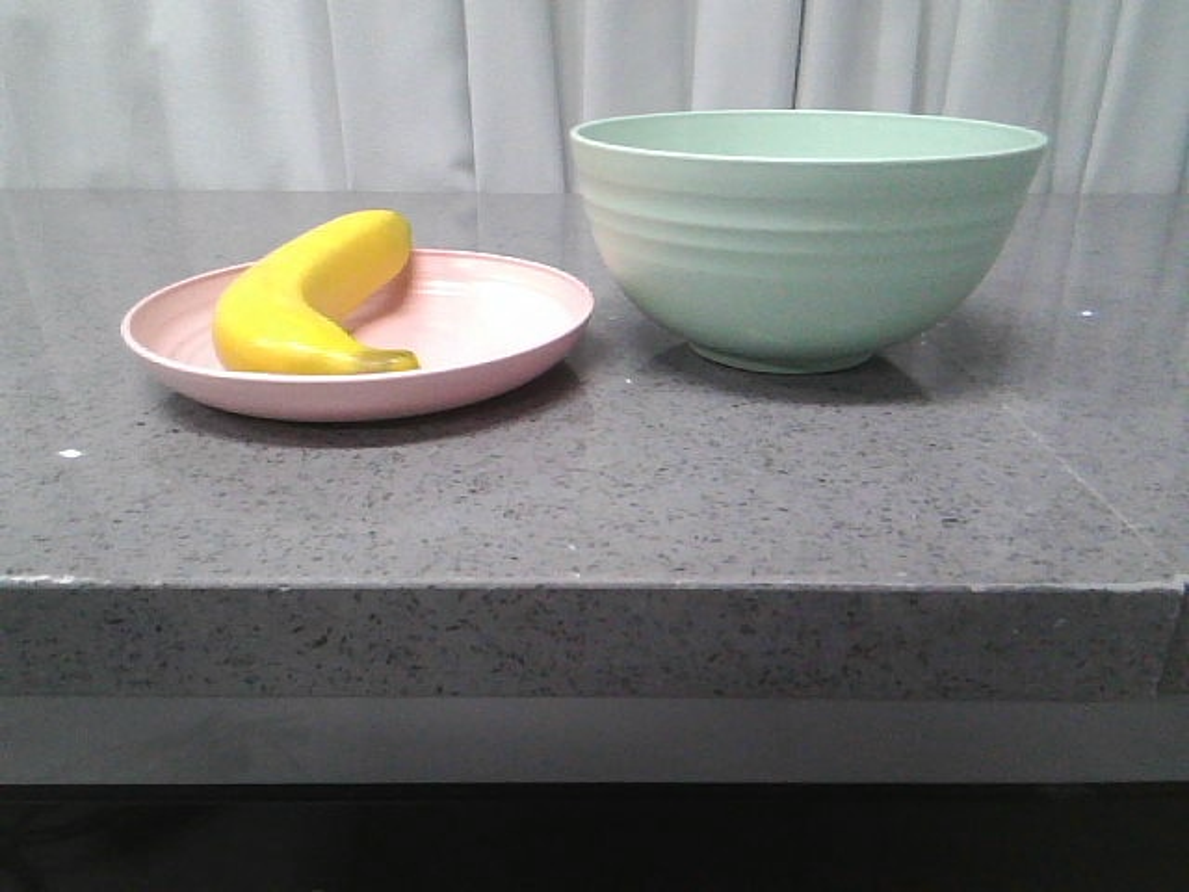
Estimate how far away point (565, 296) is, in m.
0.444
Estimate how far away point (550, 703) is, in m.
0.292
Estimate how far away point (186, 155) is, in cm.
83.7
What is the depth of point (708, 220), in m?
0.330
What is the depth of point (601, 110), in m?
0.804
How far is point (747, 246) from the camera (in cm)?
32.8
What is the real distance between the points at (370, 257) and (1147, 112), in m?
0.726
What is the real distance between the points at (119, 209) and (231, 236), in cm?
9.9
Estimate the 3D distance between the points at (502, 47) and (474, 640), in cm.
65.6
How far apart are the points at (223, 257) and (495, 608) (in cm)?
73.2
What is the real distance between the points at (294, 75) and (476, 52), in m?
0.169
